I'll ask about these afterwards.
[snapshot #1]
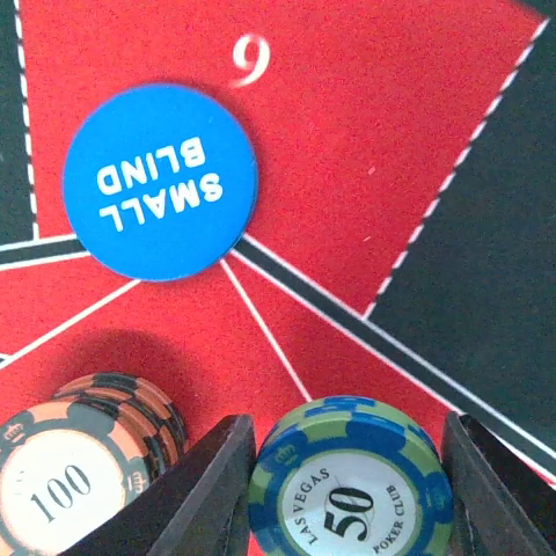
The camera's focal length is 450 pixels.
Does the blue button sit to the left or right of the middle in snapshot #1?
left
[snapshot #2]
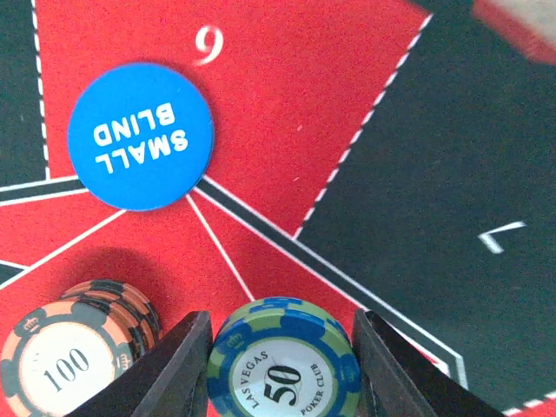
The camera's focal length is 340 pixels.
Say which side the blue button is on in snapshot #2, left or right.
left
